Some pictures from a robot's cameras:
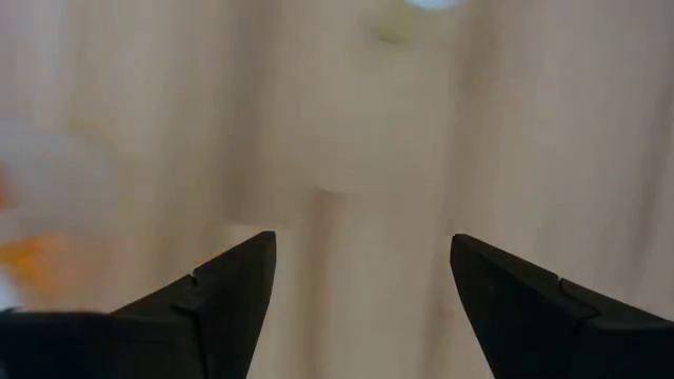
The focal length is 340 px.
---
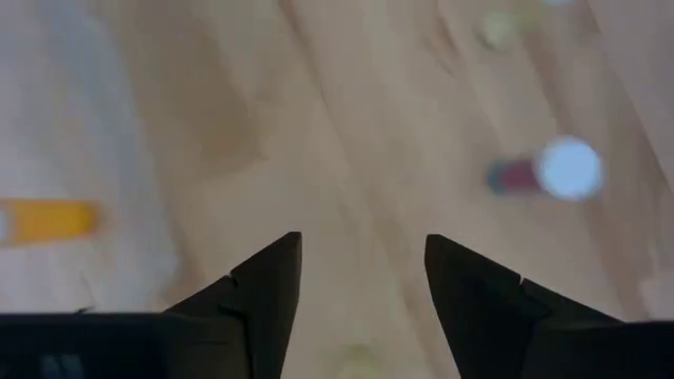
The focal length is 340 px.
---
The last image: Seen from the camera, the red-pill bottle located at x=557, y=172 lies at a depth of 149 mm.
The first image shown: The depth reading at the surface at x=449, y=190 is 209 mm.
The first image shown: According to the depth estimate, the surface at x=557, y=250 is 218 mm from the camera.
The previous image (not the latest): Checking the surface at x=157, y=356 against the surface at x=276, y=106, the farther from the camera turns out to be the surface at x=276, y=106.
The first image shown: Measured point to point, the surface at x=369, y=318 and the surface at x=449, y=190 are 95 mm apart.
